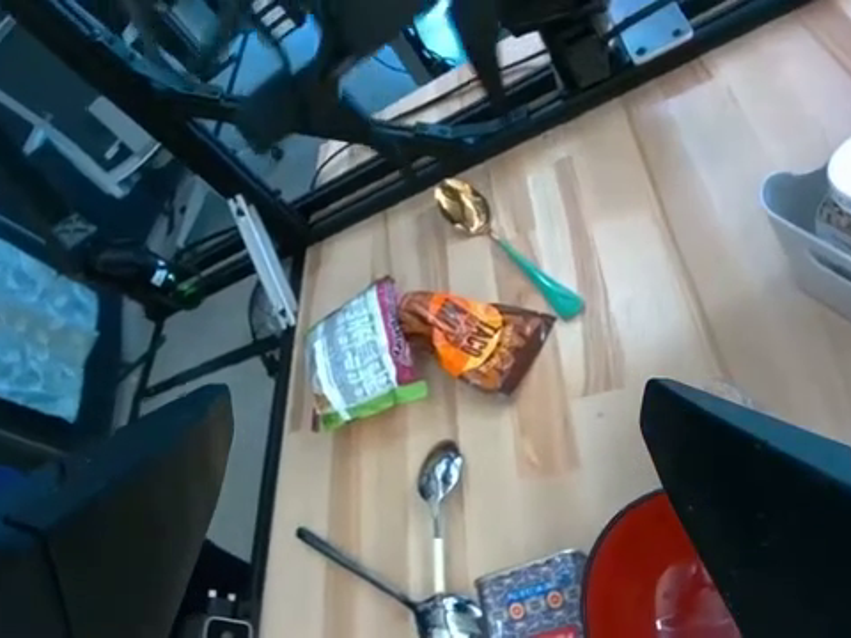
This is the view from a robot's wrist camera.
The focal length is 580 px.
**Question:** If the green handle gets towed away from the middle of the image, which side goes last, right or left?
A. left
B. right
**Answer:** A

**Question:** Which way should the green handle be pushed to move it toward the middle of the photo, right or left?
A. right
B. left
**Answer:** B

